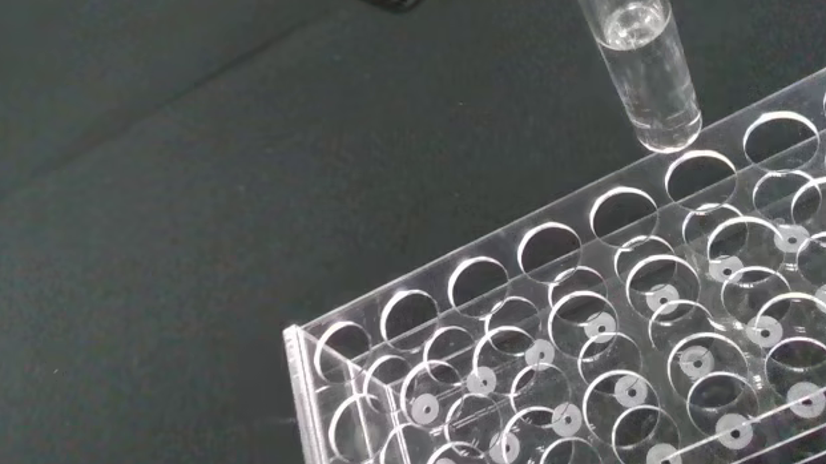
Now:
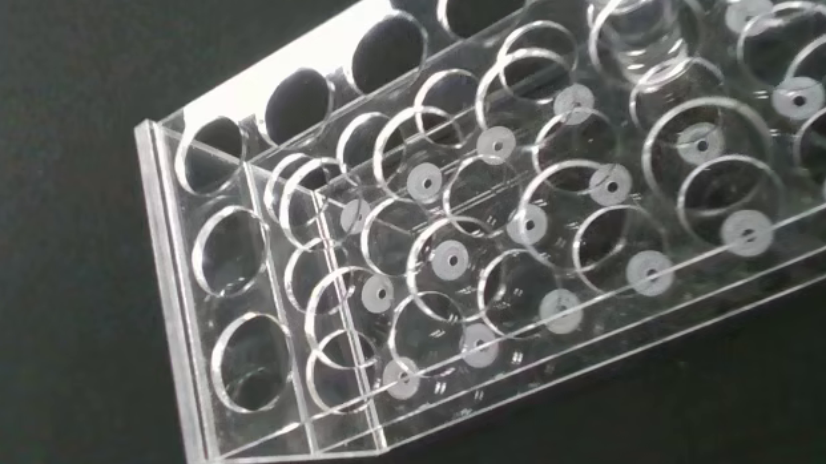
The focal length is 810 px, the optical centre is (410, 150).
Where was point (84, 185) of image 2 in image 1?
[177, 374]
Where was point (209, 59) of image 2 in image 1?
[295, 272]
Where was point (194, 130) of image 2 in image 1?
[327, 335]
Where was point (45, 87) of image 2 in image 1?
[146, 288]
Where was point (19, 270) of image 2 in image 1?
[110, 448]
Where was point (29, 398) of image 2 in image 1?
out of view
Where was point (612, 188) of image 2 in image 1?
[630, 396]
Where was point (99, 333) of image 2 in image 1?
out of view
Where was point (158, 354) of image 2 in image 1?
out of view
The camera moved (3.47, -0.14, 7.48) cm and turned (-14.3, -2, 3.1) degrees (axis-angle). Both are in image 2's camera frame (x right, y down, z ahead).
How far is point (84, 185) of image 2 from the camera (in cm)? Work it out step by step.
Match in image 1: (177, 374)
Lens distortion: small
With the camera's turn undone = (177, 374) rotated by (14.3, 2, -3.1) degrees = (222, 176)
Disparity in x = 222 - 84 = 138 px
Pixels from centre = 222 - 410 = -188 px
Depth = (focal length * move right - pixels from centre * move ahead) / disparity = (810 * 3.47 - (-188) * 7.48) / 138 = (2810.7 - (-1406.24)) / 138 = 4216.94 / 138 = 30.6 cm
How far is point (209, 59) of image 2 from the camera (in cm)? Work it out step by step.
Match in image 1: (295, 272)
Lens distortion: small
With the camera's turn undone = (295, 272) rotated by (14.3, 2, -3.1) degrees = (326, 74)
Disparity in x = 326 - 209 = 117 px
Pixels from centre = 326 - 410 = -84 px
Depth = (focal length * move right - pixels from centre * move ahead) / disparity = (810 * 3.47 - (-84) * 7.48) / 117 = (2810.7 - (-628.32)) / 117 = 3439.02 / 117 = 29.4 cm
